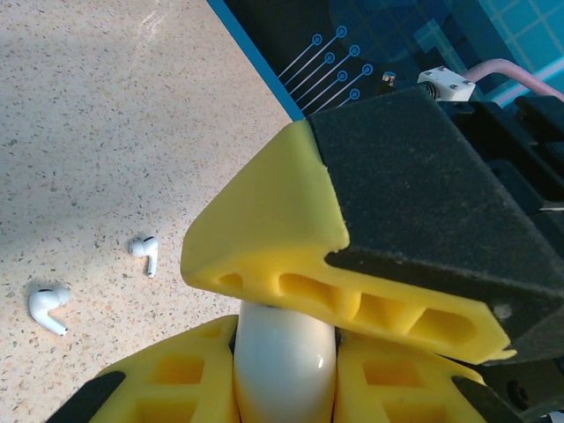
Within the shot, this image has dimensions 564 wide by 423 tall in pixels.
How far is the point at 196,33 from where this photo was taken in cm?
49.0

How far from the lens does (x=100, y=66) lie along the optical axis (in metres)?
0.343

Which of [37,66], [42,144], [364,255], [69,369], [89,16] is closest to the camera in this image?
[364,255]

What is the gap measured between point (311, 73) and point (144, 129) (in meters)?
0.353

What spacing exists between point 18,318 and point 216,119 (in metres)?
0.300

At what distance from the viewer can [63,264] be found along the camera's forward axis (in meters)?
0.239

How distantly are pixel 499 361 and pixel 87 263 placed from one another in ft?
0.869

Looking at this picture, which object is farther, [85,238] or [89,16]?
[89,16]

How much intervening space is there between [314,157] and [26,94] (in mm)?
313

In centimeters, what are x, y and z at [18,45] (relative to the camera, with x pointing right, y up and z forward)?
(-22.5, 14.2, 29.1)

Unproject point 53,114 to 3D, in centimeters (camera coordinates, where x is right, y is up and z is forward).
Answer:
(-19.2, 8.1, 28.4)

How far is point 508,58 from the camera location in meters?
0.465

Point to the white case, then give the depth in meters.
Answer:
(282,352), 0.061 meters

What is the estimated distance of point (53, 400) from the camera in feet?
0.666

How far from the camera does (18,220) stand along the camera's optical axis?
232mm

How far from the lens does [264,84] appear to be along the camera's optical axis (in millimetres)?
564

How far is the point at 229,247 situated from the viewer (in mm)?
61

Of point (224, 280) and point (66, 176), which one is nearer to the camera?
point (224, 280)
